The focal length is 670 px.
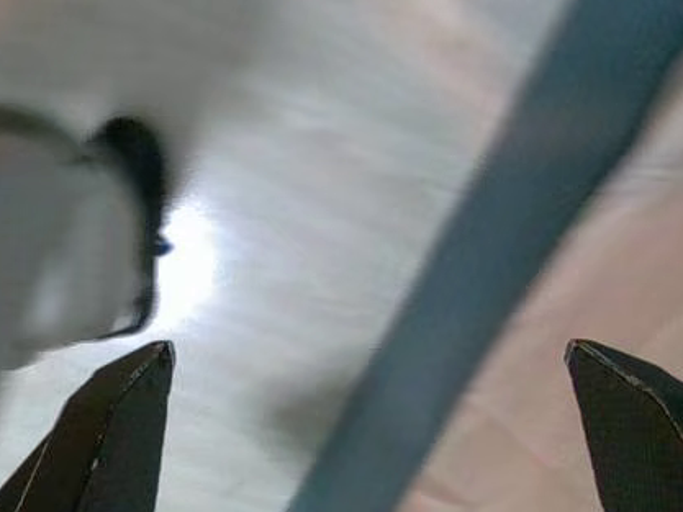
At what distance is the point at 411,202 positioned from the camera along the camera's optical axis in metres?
0.709

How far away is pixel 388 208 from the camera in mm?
707

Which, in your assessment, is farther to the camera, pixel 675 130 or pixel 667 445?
pixel 675 130

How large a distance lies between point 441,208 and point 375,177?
80 mm

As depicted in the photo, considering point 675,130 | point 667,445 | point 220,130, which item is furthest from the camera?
point 220,130

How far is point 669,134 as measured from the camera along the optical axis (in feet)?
1.412

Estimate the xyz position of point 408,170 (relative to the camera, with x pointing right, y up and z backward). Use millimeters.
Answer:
(69, 88, -699)

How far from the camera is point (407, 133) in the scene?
68.7cm

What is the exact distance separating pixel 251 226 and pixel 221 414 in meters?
0.215

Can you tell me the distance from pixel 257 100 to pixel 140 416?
58.5cm

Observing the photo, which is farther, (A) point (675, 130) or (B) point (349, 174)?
(B) point (349, 174)

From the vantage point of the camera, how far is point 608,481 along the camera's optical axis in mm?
102

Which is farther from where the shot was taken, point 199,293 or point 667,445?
point 199,293

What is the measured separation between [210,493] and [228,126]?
16.39 inches

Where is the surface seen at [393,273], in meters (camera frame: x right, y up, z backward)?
(0.057, -0.020, -0.729)

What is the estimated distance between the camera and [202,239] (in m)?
0.683

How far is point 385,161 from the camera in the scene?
0.691m

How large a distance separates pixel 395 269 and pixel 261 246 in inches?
5.83

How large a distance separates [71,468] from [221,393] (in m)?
0.669

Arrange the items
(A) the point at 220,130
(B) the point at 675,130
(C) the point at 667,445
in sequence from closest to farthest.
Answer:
(C) the point at 667,445, (B) the point at 675,130, (A) the point at 220,130

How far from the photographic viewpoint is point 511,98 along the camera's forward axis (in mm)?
695

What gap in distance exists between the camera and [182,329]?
27.56 inches

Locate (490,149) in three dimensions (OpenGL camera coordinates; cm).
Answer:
(15.4, 10.9, -69.8)
